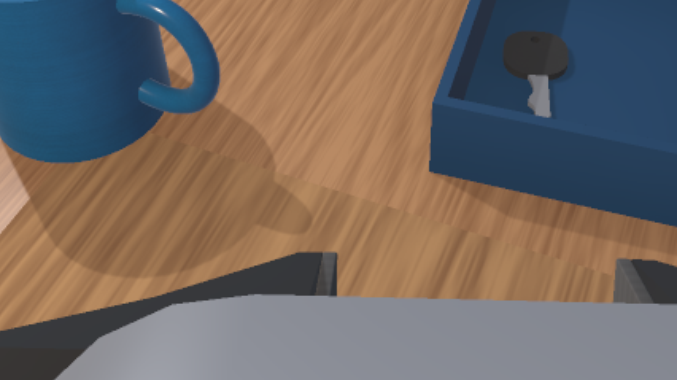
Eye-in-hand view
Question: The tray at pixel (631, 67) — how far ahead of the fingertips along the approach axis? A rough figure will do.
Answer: 29 cm

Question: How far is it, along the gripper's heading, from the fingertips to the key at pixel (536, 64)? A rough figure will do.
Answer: 29 cm

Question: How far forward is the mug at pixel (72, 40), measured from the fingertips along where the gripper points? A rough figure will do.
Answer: 22 cm

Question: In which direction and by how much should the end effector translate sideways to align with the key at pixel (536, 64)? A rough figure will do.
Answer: right 5 cm

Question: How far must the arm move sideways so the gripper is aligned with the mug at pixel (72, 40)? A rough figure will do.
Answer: left 13 cm

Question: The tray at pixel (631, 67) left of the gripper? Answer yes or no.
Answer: no

